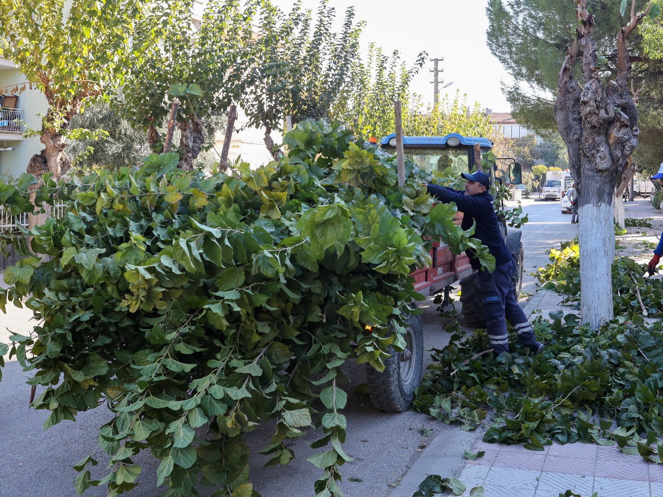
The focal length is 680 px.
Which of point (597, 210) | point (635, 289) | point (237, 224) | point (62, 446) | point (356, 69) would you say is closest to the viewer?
point (237, 224)

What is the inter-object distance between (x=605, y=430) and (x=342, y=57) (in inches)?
598

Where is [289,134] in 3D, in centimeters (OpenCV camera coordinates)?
(-31, -84, 502)

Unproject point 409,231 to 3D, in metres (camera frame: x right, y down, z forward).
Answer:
(0.46, -0.10, 4.03)

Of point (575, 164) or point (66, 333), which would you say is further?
point (575, 164)

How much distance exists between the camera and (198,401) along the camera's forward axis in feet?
11.0

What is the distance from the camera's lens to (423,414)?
551 centimetres

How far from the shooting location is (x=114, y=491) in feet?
11.4

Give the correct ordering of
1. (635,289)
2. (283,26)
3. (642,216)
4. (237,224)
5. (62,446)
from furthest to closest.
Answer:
(642,216), (283,26), (635,289), (62,446), (237,224)

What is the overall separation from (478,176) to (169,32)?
36.2 ft

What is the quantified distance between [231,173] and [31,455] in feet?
8.04

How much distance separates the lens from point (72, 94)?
45.7 feet

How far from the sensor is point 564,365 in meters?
5.87

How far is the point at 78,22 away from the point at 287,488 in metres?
11.5

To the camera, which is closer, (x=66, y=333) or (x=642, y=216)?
(x=66, y=333)

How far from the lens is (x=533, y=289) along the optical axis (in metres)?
11.6

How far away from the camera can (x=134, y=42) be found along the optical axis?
48.2 feet

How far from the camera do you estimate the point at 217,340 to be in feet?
12.0

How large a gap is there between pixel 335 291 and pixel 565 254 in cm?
1079

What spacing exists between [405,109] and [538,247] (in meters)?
10.5

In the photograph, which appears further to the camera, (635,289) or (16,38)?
(16,38)

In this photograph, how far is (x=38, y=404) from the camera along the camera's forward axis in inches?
160

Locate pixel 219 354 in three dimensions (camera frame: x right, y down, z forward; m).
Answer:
(-0.59, 0.56, 3.61)
